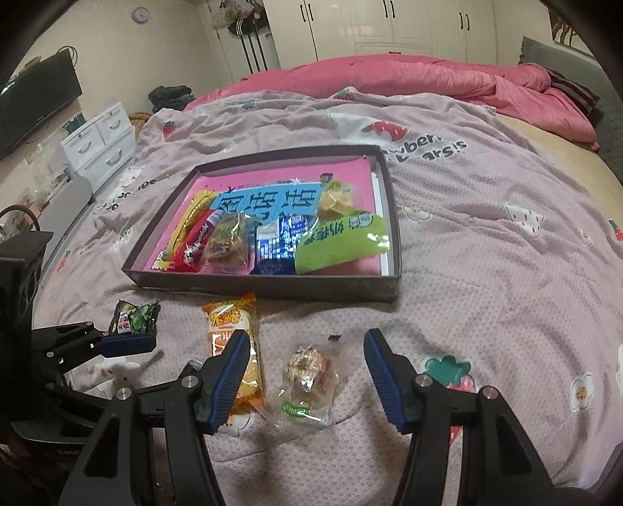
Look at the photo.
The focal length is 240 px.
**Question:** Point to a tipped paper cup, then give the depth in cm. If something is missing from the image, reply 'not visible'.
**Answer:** not visible

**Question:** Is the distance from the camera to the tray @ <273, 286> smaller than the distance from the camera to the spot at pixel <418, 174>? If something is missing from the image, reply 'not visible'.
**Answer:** yes

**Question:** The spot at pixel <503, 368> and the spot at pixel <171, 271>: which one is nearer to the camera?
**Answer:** In the depth comparison of the spot at pixel <503, 368> and the spot at pixel <171, 271>, the closer one is the spot at pixel <503, 368>.

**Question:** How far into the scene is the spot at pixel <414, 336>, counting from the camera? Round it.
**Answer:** The distance between the camera and the spot at pixel <414, 336> comes out to 16 cm.

